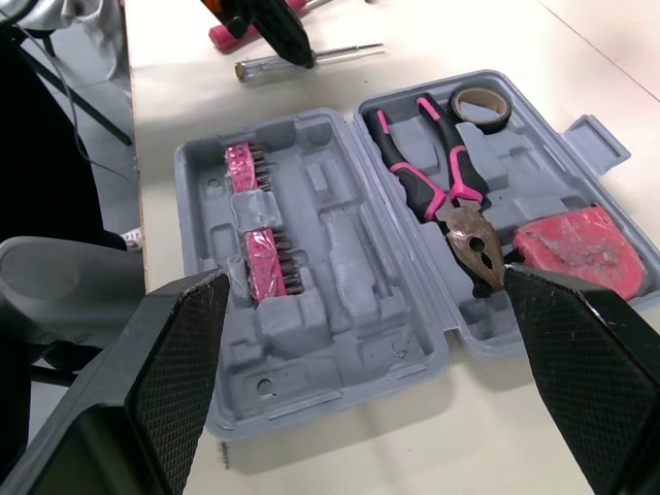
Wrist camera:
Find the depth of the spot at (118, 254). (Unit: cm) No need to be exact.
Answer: 40 cm
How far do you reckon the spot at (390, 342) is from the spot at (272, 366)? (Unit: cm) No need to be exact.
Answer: 6 cm
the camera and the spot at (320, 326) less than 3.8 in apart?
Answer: nope
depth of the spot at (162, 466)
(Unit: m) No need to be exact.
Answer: 0.06 m
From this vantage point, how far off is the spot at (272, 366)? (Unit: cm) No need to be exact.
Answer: 20 cm
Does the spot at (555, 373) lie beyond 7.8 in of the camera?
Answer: nope
